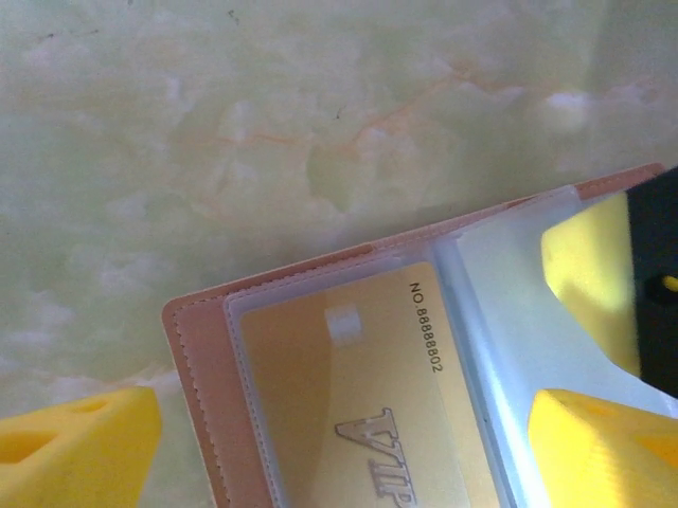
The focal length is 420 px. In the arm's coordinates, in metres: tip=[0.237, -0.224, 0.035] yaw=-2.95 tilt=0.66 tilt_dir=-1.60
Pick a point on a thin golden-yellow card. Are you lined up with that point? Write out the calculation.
Thin golden-yellow card: pixel (366, 420)
Where the gripper would land, going straight down: (334, 373)
Error right in the picture ~ 0.009 m
Error up in the picture ~ -0.013 m
Picture right, in the arm's axes = (cos(yaw), sin(yaw)) = (cos(-2.95), sin(-2.95)) = (-0.982, -0.190)
Picture up, in the arm's axes = (-sin(yaw), cos(yaw)) = (0.190, -0.982)
Move = error right * picture right + error up * picture up = 0.009 * (-0.982, -0.190) + (-0.013) * (0.190, -0.982) = (-0.011, 0.011) m
Goal = tip + move = (0.237, -0.224) + (-0.011, 0.011) = (0.226, -0.213) m
Length of the move = sqrt((-0.011)**2 + 0.011**2) = 0.016 m
Lined up (within 0.02 m)? 0.016 < 0.02, so yes
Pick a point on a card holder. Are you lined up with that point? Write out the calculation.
Card holder: pixel (201, 322)
Where the gripper would land, going straight down: (334, 373)
Error right in the picture ~ -0.036 m
Error up in the picture ~ 0.013 m
Picture right, in the arm's axes = (cos(yaw), sin(yaw)) = (cos(-2.95), sin(-2.95)) = (-0.982, -0.190)
Picture up, in the arm's axes = (-sin(yaw), cos(yaw)) = (0.190, -0.982)
Move = error right * picture right + error up * picture up = -0.036 * (-0.982, -0.190) + 0.013 * (0.190, -0.982) = (0.038, -0.006) m
Goal = tip + move = (0.237, -0.224) + (0.038, -0.006) = (0.275, -0.230) m
Length of the move = sqrt(0.038**2 + (-0.006)**2) = 0.038 m
Lined up (within 0.02 m)? 0.038 >= 0.02, so no
